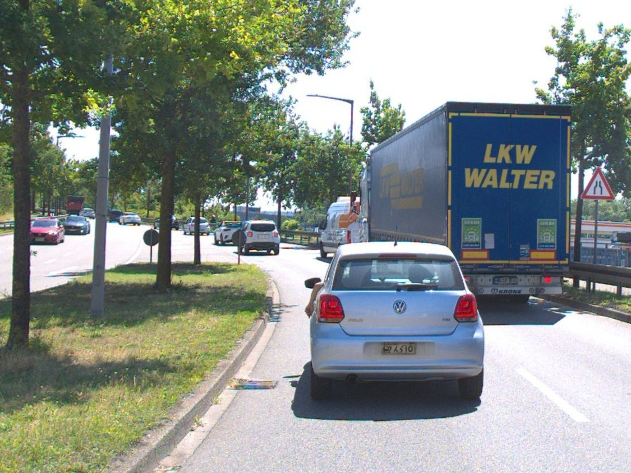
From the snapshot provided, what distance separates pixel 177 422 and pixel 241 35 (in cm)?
514

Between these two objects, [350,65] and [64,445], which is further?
[350,65]

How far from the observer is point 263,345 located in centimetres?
1289

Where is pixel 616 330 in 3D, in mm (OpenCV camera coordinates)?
(4916, 1481, 14452)

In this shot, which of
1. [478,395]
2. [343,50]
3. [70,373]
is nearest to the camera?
[478,395]

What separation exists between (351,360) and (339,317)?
421 millimetres

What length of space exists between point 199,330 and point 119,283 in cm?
1140

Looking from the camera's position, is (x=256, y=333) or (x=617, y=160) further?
(x=617, y=160)

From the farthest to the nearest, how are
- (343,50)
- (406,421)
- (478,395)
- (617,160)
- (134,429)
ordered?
1. (617,160)
2. (343,50)
3. (478,395)
4. (406,421)
5. (134,429)

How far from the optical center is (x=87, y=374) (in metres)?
9.30

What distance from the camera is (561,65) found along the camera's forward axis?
74.0 feet

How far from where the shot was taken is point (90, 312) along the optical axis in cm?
1630

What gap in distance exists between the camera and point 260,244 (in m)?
46.3

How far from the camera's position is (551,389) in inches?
352

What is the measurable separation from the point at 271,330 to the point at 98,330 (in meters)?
2.72

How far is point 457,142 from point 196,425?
11294 mm

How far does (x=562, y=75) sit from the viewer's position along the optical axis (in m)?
22.9

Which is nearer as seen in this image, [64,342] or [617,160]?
[64,342]

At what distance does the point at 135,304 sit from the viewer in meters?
17.6

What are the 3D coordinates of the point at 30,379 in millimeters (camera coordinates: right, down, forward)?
(-2755, 1327, 9168)

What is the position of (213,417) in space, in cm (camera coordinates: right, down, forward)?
(-86, 148, 791)

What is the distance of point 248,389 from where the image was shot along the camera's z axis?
30.2 feet

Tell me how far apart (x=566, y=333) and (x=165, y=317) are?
6516 mm
